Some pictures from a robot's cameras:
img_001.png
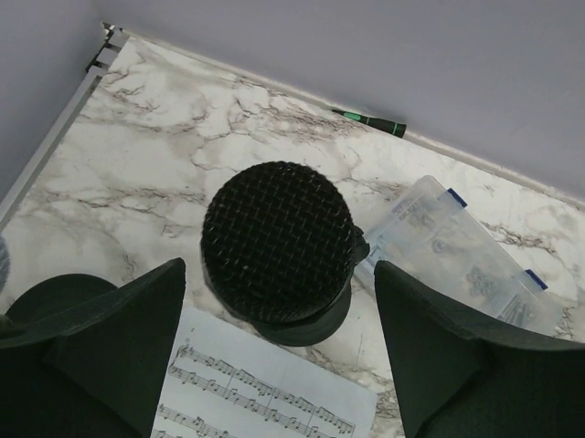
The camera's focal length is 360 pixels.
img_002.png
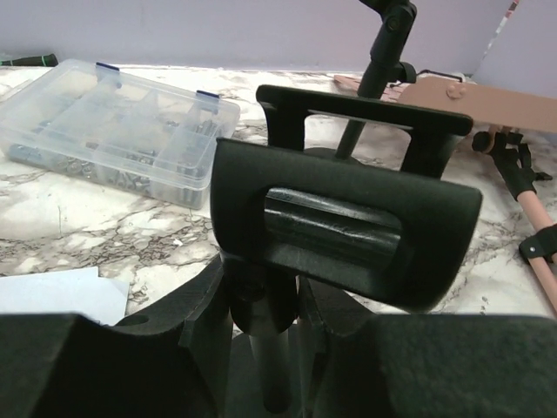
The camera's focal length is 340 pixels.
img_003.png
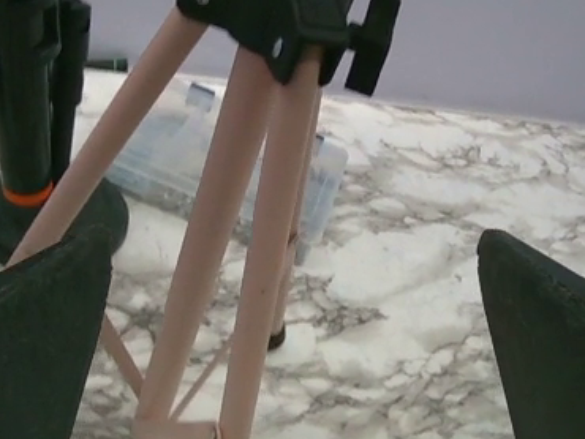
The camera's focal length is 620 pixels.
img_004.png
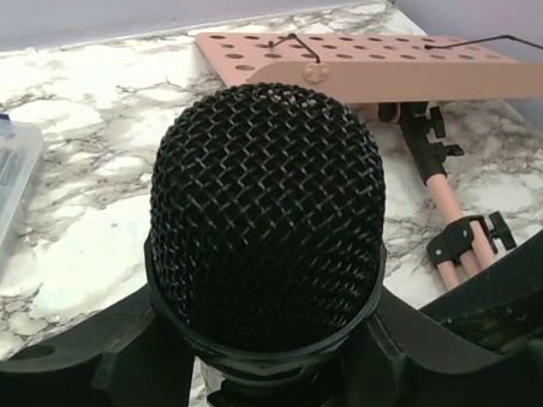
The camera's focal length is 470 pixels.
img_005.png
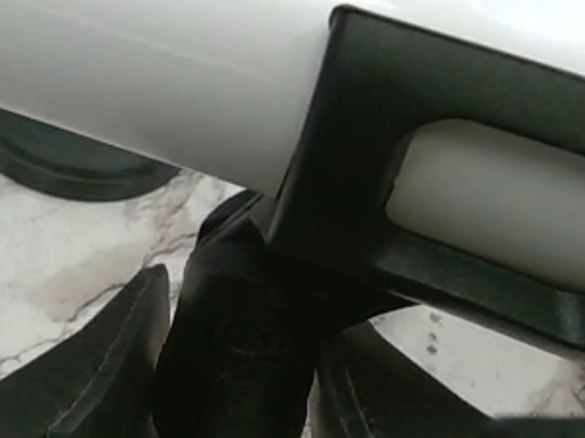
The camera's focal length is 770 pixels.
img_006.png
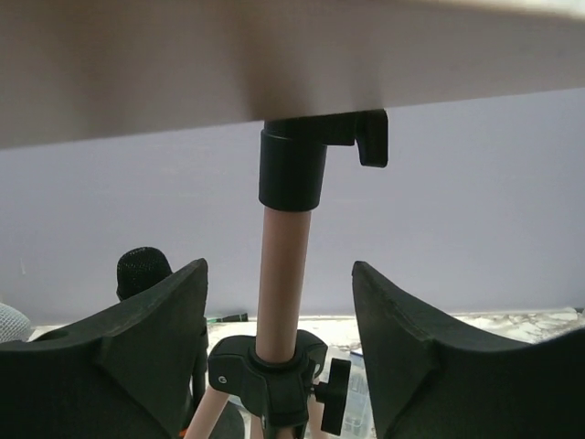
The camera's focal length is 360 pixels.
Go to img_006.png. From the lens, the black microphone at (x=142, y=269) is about 12 in away.
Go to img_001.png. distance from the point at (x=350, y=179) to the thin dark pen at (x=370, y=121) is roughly 3 in
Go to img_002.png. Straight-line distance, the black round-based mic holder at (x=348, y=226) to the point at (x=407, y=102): 13 in.
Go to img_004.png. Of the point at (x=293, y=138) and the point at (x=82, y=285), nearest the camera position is the point at (x=293, y=138).
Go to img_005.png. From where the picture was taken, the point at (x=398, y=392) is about 3 in away.
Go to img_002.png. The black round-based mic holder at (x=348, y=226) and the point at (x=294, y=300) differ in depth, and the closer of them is the black round-based mic holder at (x=348, y=226).
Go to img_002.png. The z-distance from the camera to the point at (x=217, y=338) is 4 in.
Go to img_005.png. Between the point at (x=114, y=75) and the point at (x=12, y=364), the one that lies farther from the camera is the point at (x=12, y=364).
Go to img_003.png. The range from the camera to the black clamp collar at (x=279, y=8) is 7 in.
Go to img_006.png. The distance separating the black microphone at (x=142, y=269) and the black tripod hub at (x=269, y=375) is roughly 7 in.
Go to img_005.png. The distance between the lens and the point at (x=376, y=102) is 3 in.
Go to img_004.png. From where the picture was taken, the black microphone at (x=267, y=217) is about 3 in away.
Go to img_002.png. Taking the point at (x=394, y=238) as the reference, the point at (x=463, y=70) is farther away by 26 in.
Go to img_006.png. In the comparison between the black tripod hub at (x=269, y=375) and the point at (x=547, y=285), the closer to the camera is the black tripod hub at (x=269, y=375).
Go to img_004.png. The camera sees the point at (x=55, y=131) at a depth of 18 in.
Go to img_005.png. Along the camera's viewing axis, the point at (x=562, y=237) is 3 in out.
